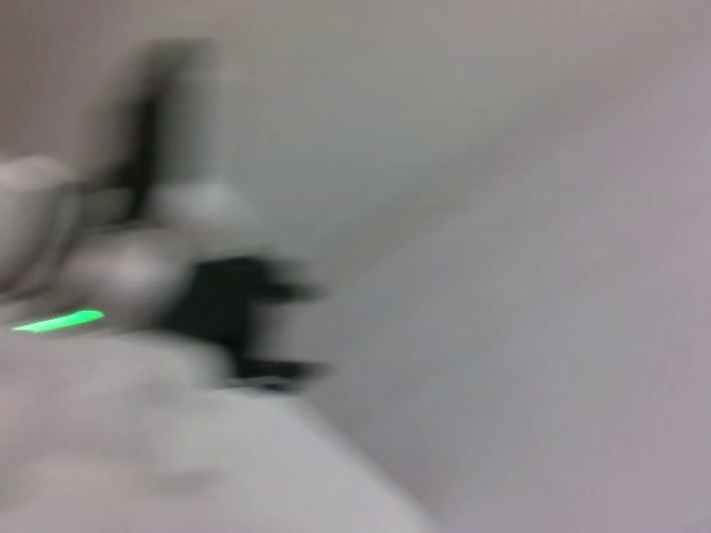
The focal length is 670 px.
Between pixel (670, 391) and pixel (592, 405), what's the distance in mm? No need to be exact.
71
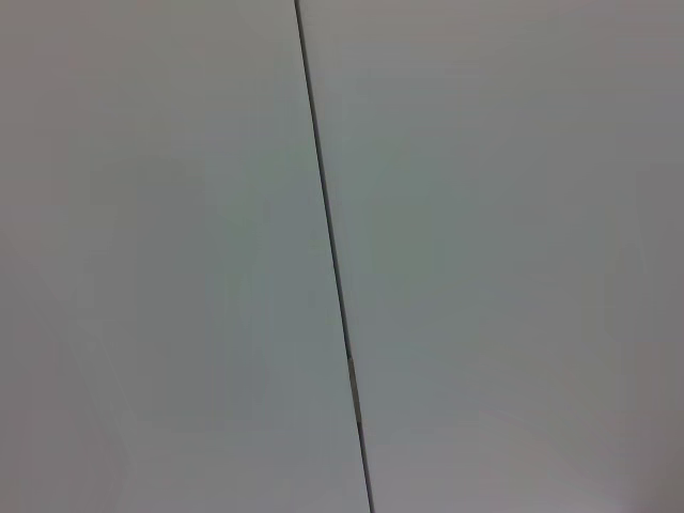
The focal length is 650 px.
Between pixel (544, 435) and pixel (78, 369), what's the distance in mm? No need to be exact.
330
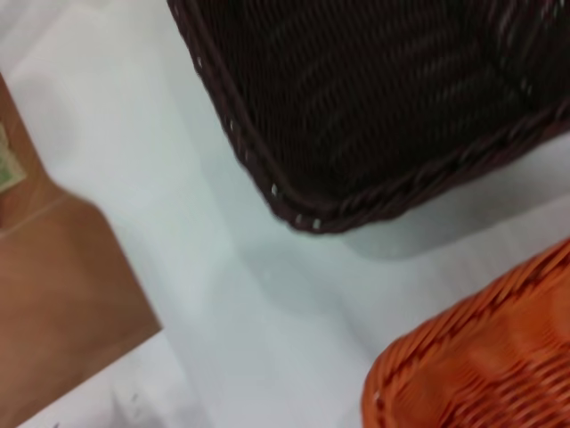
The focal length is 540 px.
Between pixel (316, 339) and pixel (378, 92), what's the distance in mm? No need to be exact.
176
